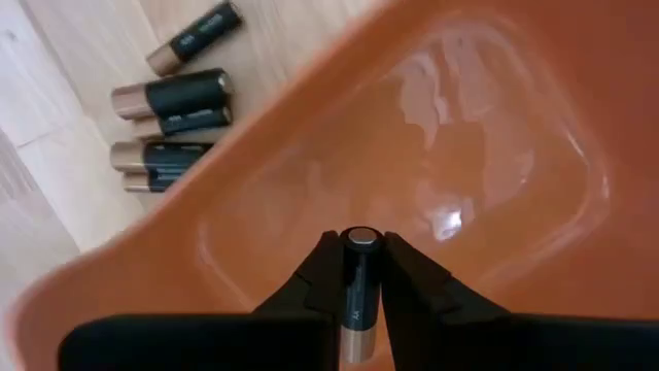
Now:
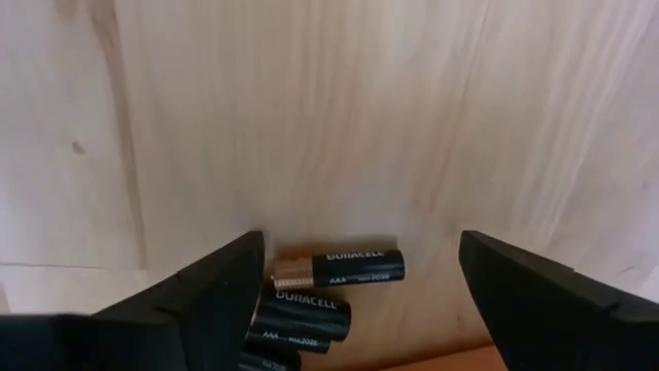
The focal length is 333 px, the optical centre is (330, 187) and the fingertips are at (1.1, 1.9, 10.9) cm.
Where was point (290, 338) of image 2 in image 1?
[189, 115]
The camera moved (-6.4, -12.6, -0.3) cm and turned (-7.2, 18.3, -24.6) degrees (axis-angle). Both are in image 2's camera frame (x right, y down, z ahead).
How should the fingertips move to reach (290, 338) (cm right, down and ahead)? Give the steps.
In image 1: (189, 115)
Lens distortion: small
With the camera's turn undone = (189, 115) rotated by (7.2, -18.3, 24.6) degrees = (99, -43)
Parallax in y = -43 - 338 = -381 px
Pixels from centre = -43 - 187 = -230 px
Depth = (focal length * move down - pixels from centre * move ahead) / parallax = (333 * (-12.6) - (-230) * (-0.3)) / (-381) = (-4195.8 - 69) / (-381) = -4264.8 / (-381) = 11.2 cm
Right of the camera = (x - centre x) * depth / focal length = (290 - 330) * 11.2 / 333 = -1.3 cm
Down from the camera = (y - centre y) * depth / focal length = (338 - 187) * 11.2 / 333 = 5.1 cm
Offset = (right, down, depth) - fingertips = (-1.3, 5.1, 11.2) - (1.1, 1.9, 10.9) = (-2.4, 3.2, 0.3) cm
Between the fingers? no
